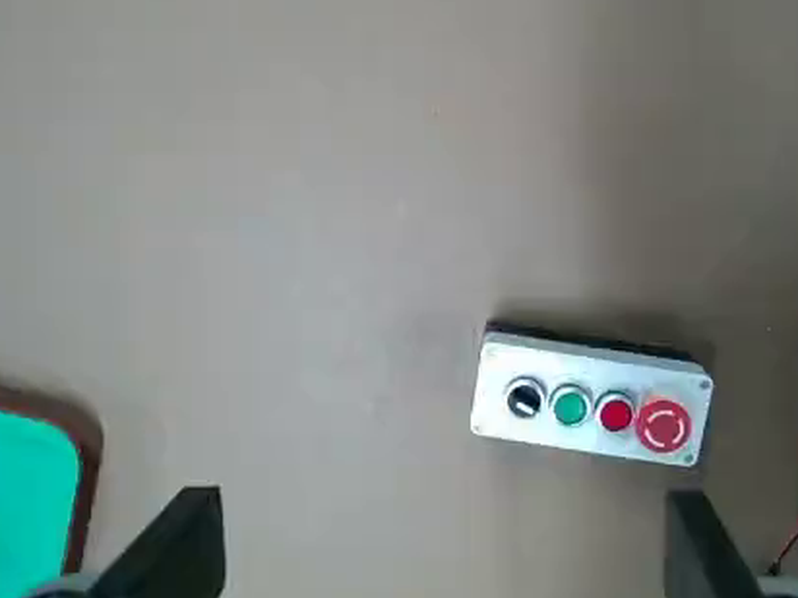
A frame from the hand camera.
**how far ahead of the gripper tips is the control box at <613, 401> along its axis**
Roughly 37.5 cm

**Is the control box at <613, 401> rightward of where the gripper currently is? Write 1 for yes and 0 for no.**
1

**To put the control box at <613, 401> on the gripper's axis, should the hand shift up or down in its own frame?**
Down

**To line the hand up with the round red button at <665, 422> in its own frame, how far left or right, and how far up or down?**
Right by 12.6 cm / down by 11.2 cm

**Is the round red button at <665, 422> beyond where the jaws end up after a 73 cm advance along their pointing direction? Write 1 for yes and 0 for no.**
0

